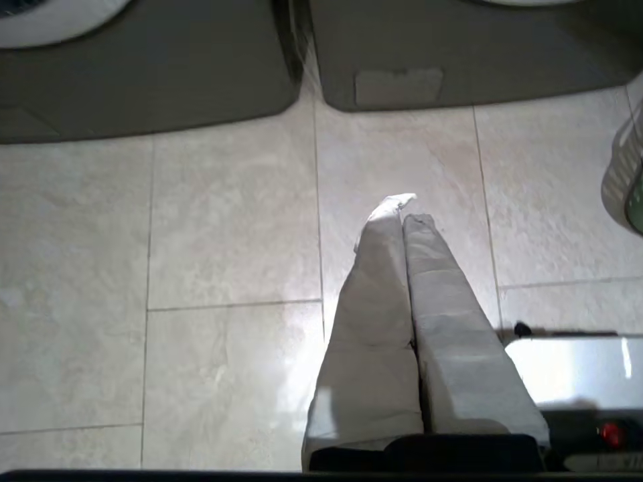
1. What's the camera depth reading for point (332, 38)?
around 690mm
2. What's the camera depth reading for the pale tiled floor at (228, 221)?
around 887mm
3. What's the camera depth reading for point (272, 254)?
around 863mm
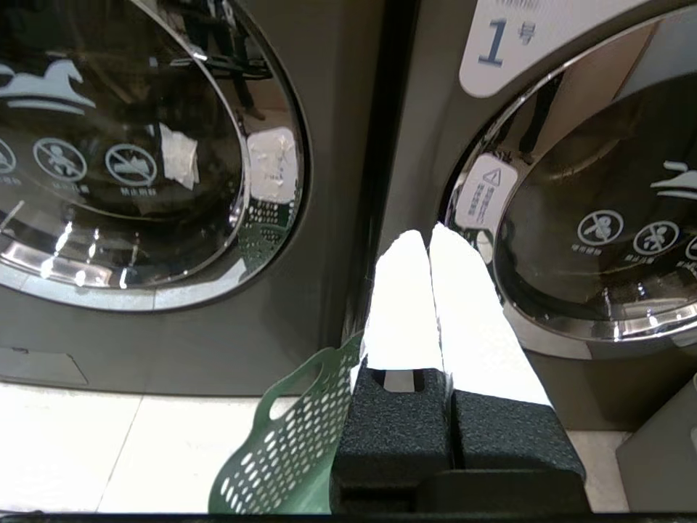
4. What's the camera depth reading for point (683, 367)?
around 753mm
5. What's the camera depth reading for point (306, 322)?
around 775mm
6. What's the camera depth reading for point (383, 131)?
around 544mm
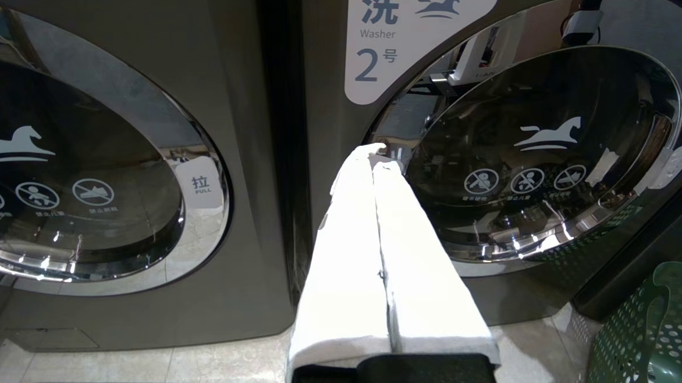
7. What's the camera depth reading for point (281, 293)?
around 840mm
8. What's the camera depth reading for point (276, 290)?
around 825mm
9. What's the camera depth reading for point (561, 55)?
around 456mm
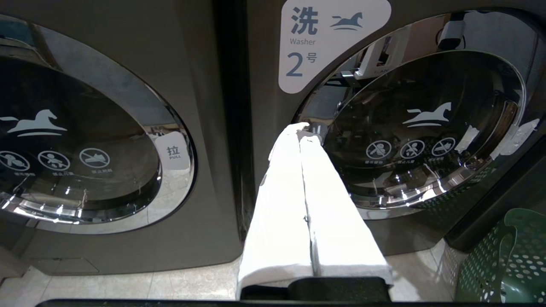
10. What's the camera depth reading for point (407, 44)?
around 427mm
11. What's the camera depth reading for the floor at (140, 286)?
around 922mm
12. What's the camera depth reading for point (251, 105)?
around 533mm
